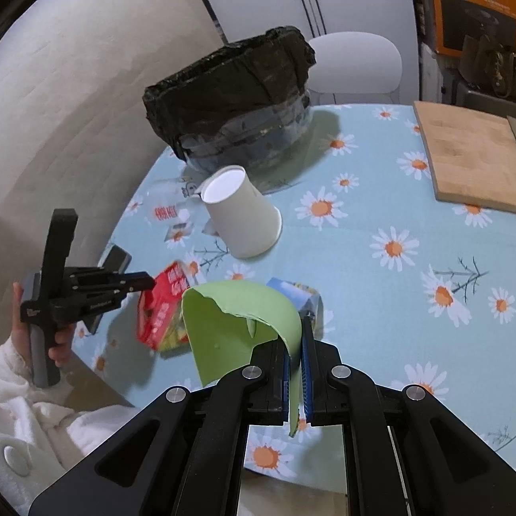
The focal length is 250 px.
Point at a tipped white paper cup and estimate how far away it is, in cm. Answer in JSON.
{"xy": [241, 214], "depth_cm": 24.2}
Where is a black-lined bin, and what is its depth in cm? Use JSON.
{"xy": [230, 99], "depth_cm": 22.4}
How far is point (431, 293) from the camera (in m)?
0.215
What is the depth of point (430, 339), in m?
0.196
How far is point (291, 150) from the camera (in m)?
0.336
